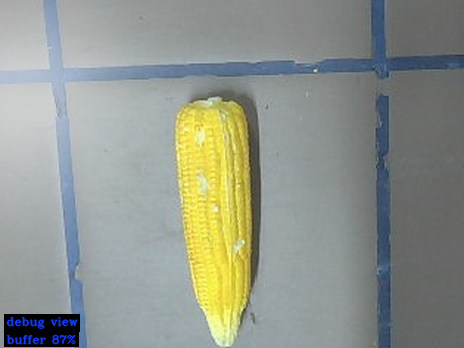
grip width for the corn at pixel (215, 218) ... 5.0 cm
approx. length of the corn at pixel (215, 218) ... 18.5 cm
